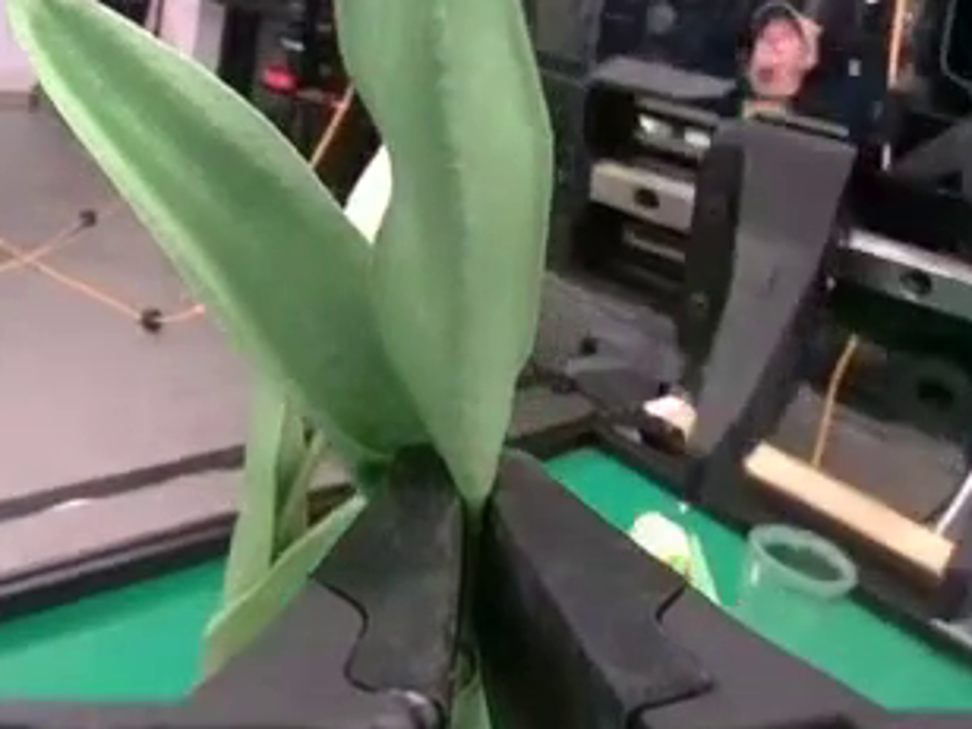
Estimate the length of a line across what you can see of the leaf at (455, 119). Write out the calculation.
Physical span ≈ 1.6 cm
Endpoints: (380, 129), (543, 109)
Apparent span = √((543 − 380)² + (129 − 109)²) = 164 px
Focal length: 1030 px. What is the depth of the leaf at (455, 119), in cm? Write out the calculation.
Depth = focal length × physical span ÷ apparent span = 1030 × 1.6 ÷ 164 = 10.0 cm
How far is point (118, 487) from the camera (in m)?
2.196
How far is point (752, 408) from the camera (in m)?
0.168
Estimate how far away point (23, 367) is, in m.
2.620
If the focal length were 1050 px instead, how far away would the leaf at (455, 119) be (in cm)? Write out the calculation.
Depth = focal length × physical span ÷ apparent span = 1050 × 1.6 ÷ 164 = 10.2 cm
